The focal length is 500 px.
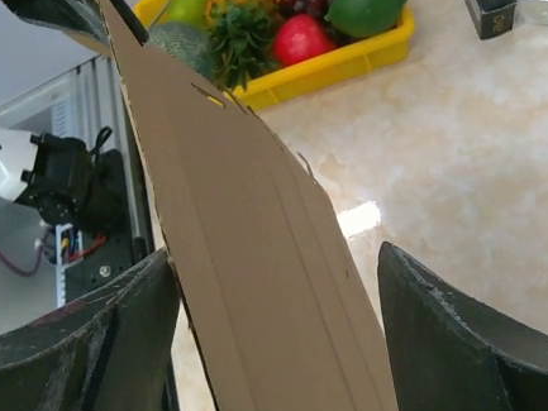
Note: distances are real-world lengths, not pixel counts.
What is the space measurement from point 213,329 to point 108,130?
0.65m

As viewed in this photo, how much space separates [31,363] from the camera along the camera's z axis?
0.07 metres

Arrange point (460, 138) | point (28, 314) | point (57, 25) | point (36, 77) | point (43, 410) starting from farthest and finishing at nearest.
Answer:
point (36, 77), point (28, 314), point (460, 138), point (57, 25), point (43, 410)

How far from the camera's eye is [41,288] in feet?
2.21

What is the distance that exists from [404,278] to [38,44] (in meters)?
0.82

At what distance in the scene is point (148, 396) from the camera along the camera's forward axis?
11.8cm

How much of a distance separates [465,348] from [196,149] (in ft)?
0.43

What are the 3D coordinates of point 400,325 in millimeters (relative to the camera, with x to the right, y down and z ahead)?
(31, 30, 123)

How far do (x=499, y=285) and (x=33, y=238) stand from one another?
0.61 metres

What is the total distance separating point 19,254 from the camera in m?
0.71

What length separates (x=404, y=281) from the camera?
11.9cm

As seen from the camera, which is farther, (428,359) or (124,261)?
(124,261)

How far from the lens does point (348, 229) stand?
54.5 cm

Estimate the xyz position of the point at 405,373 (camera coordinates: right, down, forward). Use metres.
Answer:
(0.032, 0.040, 0.119)

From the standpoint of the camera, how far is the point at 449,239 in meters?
0.50

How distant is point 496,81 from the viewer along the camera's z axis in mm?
548

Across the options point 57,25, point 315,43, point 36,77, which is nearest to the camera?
point 57,25

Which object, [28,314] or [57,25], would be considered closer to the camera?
[57,25]

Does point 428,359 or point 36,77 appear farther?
point 36,77

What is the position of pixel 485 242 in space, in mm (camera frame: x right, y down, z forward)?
(210, 36, 486)

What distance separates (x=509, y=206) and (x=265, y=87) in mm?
306

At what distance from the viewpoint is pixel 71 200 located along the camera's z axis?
0.57m

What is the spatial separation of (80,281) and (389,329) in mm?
584
